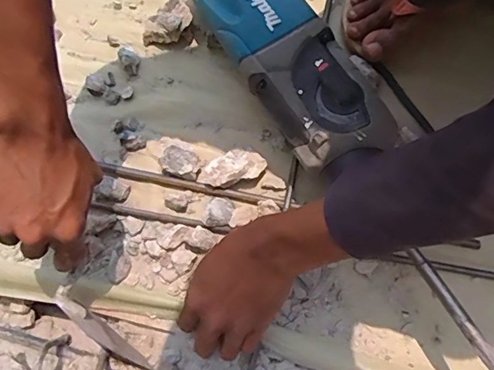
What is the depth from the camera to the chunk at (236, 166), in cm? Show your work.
Edge pixels: (196, 181), (264, 158)
Physical size across the line of sight ≈ 7.3 cm
Size in the image = √((264 − 196)² + (181 − 158)²) = 72 px
Focal length ≈ 460 px
Depth = focal length × physical size / size in the image = 460 × 7.3 / 72 = 46.6 cm
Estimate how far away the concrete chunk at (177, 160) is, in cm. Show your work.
Edge pixels: (158, 160), (201, 160)
Physical size across the line of sight ≈ 4.3 cm
Size in the image = 201 − 158 = 43 px
Depth = focal length × physical size / size in the image = 460 × 4.3 / 43 = 46.0 cm
